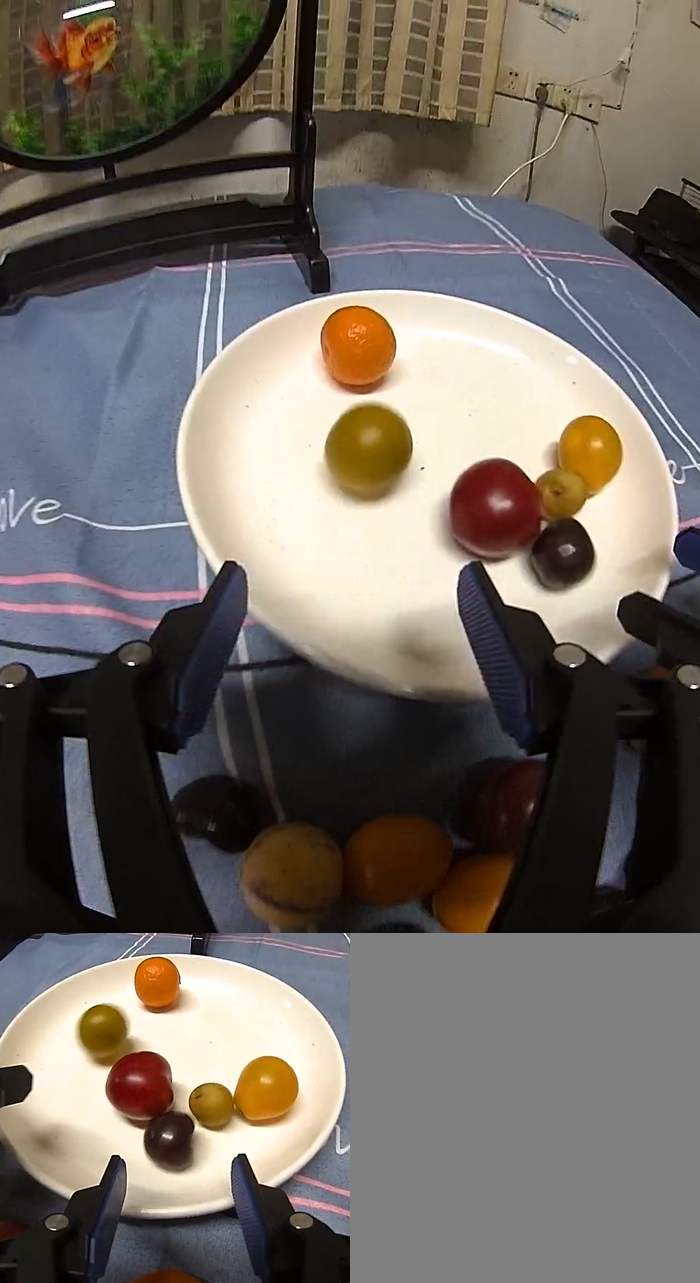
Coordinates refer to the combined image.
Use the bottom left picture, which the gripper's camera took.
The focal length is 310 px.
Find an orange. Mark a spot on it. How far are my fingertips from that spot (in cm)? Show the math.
Where the fingertips would meet: at (182, 1169), depth ≈ 12.9 cm
Orange: at (156, 981), depth ≈ 25.1 cm
Forward = object depth - fingertip depth = 25.1 - 12.9 = 12.2 cm
Right of the fingertips ≈ -2.1 cm
Down from the fingertips ≈ -12.4 cm
Total distance = sqrt(forward^2 + right^2 + down^2) = sqrt(12.2^2 + (-2.1)^2 + (-12.4)^2) = 17.5 cm
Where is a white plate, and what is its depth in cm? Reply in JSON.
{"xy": [249, 998], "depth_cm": 26.8}
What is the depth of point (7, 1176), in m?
0.173
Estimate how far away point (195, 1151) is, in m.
0.180
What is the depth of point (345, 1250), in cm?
6.7
